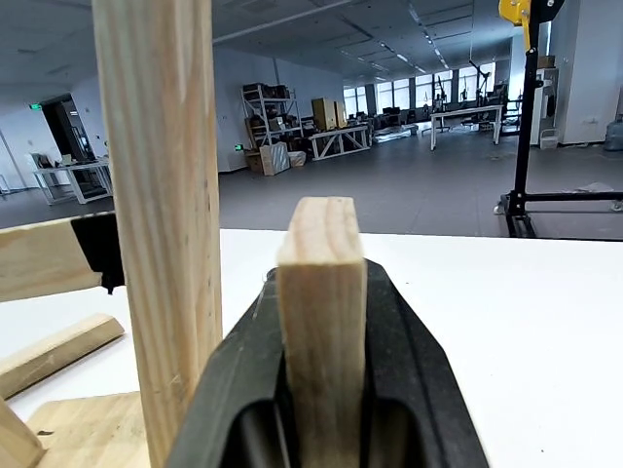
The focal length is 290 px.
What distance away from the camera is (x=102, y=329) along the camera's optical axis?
0.267 metres

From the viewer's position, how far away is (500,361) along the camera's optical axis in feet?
0.608

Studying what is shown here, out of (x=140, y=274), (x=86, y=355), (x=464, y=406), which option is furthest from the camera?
(x=86, y=355)

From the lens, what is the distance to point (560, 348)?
0.606 ft

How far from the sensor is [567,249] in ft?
0.903

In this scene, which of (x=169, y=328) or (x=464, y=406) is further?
(x=169, y=328)

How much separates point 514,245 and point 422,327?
0.960ft

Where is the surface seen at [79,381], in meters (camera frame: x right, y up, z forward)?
(-0.195, -0.107, 0.237)

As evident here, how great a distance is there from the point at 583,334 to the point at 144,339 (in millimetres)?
245

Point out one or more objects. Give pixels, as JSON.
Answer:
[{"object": "short pale wooden bar", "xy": [325, 322]}]

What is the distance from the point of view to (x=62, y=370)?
25.3cm

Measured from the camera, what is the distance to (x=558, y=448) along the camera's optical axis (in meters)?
0.135

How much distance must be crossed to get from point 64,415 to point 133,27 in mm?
224

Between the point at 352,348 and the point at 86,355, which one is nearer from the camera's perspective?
the point at 352,348

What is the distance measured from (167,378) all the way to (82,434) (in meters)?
0.129

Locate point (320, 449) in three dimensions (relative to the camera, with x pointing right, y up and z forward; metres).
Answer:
(0.000, -0.043, 0.063)

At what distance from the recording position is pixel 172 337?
9.1 centimetres

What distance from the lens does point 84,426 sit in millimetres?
170
